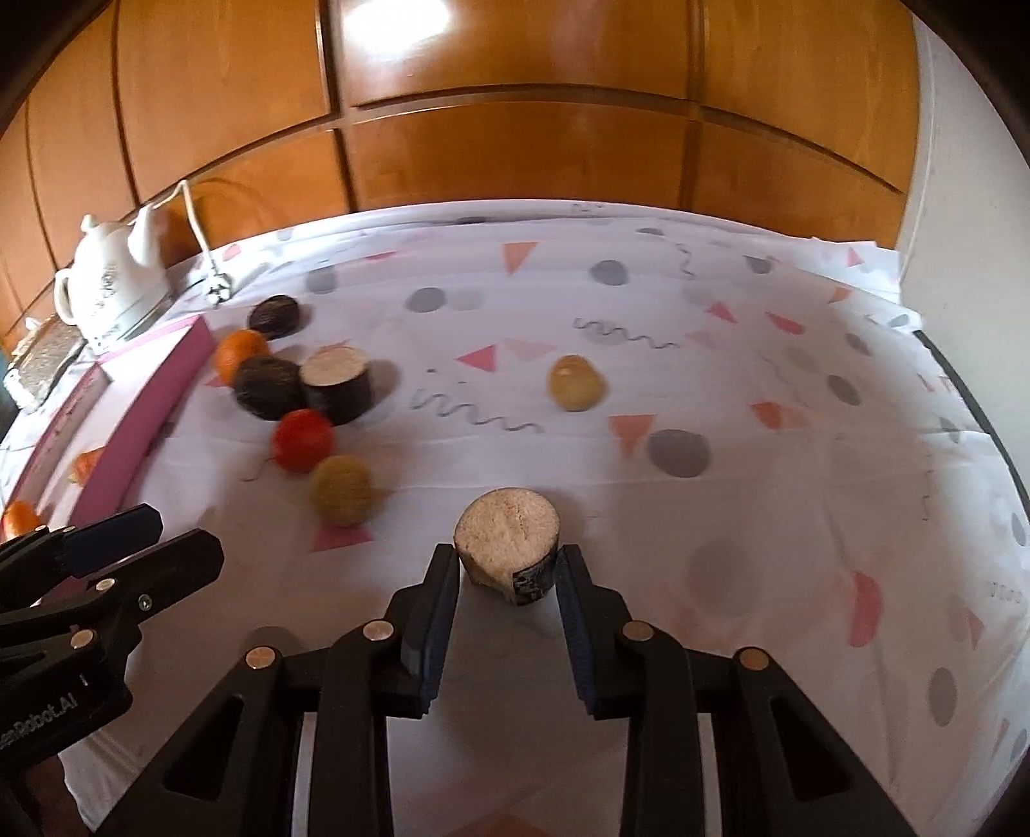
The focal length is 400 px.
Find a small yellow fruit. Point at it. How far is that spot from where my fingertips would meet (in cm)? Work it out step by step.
Where the fingertips would meet: pixel (509, 559), depth ≈ 12.9 cm
Small yellow fruit: pixel (577, 384), depth ≈ 18.1 cm
Forward = object depth - fingertip depth = 18.1 - 12.9 = 5.2 cm
Right of the fingertips ≈ 3.2 cm
Down from the fingertips ≈ -6.7 cm
Straight-line distance = √(forward² + right² + down²) = √(5.2² + 3.2² + (-6.7)²) = 9.1 cm
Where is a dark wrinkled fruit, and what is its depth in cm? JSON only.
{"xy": [268, 387], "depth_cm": 17.6}
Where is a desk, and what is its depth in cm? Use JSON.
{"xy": [741, 361], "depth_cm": 21.7}
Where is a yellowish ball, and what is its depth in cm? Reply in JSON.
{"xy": [342, 490], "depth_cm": 14.1}
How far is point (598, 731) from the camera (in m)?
0.096
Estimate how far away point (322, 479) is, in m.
0.143
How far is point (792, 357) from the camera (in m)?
0.222
